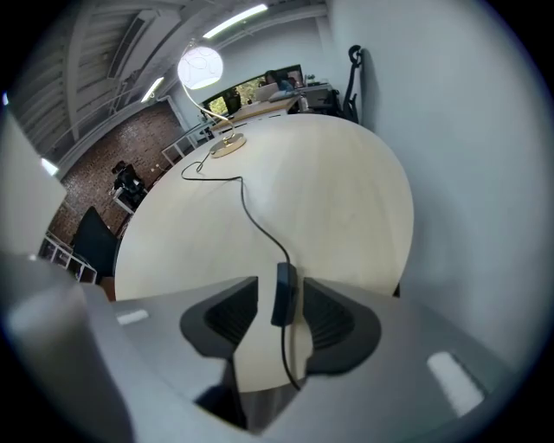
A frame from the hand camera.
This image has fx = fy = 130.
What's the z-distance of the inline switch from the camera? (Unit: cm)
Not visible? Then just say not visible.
10.4 centimeters
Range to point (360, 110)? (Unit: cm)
111.1 centimeters
